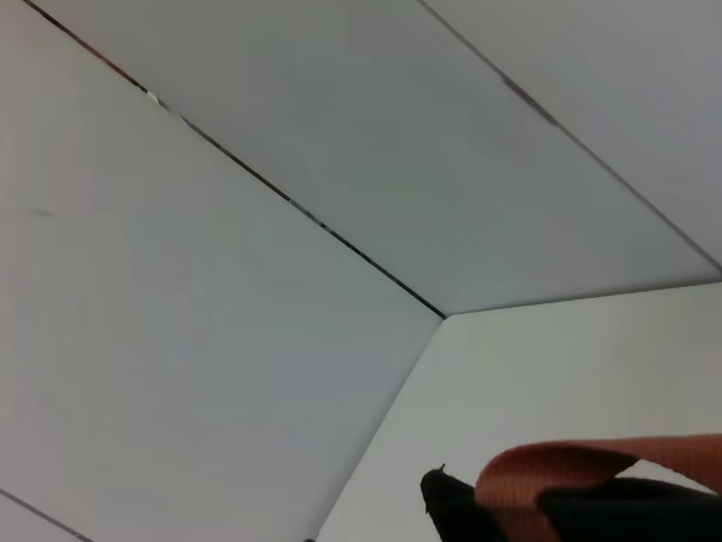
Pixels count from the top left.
The estimated depth of the point at x=570, y=72 from the camera is 429 millimetres.
In the depth comparison of the point at x=244, y=81 and the point at x=718, y=291, the closer one is the point at x=718, y=291.
From where the picture was taken, the point at x=335, y=105 is about 604 millimetres away.
From the lens, the point at x=263, y=527 is about 803 millimetres away.
